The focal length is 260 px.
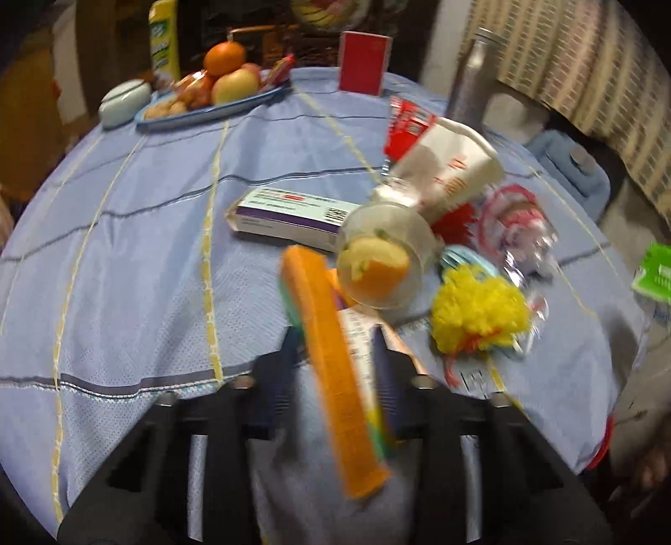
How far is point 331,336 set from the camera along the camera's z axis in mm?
101

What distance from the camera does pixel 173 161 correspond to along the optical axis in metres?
0.242

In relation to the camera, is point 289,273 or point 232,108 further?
point 232,108

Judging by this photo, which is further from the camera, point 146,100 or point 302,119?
point 146,100

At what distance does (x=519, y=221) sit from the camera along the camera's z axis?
0.166 metres

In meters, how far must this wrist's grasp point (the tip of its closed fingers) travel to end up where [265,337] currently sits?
0.038

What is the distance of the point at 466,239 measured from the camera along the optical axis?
184 millimetres

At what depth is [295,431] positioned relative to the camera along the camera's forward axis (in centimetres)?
10.4

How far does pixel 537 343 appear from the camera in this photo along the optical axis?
0.464ft

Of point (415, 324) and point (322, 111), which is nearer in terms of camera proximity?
point (415, 324)

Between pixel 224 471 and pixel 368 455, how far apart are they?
55 millimetres

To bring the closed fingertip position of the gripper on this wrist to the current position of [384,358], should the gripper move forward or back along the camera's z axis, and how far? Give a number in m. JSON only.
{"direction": "back", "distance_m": 0.035}

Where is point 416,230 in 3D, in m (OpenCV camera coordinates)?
(0.040, -0.019, 0.125)

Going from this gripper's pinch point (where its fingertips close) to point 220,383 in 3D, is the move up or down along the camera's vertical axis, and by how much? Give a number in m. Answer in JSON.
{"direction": "down", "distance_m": 0.022}

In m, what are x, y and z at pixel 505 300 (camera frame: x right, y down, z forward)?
(0.082, 0.016, 0.106)

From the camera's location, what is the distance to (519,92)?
2.417 ft

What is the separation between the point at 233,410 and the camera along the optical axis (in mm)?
63

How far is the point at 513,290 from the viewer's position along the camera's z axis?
0.359ft

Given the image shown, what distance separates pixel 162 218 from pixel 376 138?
0.878 feet

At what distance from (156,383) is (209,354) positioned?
3.8 cm

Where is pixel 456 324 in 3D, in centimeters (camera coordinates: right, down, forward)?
(5.7, 2.7, 11.1)

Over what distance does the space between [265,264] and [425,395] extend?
126 mm

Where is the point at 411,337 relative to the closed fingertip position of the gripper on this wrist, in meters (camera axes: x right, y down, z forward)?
(0.044, 0.006, 0.012)

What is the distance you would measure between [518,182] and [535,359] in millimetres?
278

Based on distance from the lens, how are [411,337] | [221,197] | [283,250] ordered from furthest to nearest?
[221,197] → [283,250] → [411,337]

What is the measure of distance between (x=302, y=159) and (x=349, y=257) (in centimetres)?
17.7

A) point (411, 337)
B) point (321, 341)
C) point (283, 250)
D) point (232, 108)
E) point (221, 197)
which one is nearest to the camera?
point (321, 341)
